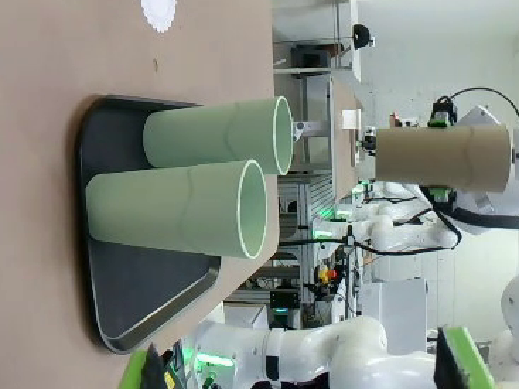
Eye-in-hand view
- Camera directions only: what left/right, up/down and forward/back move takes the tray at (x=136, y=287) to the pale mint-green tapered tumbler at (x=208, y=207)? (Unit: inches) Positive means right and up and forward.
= (+4.3, +4.0, -5.0)
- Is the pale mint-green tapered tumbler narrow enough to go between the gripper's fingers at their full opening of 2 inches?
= no
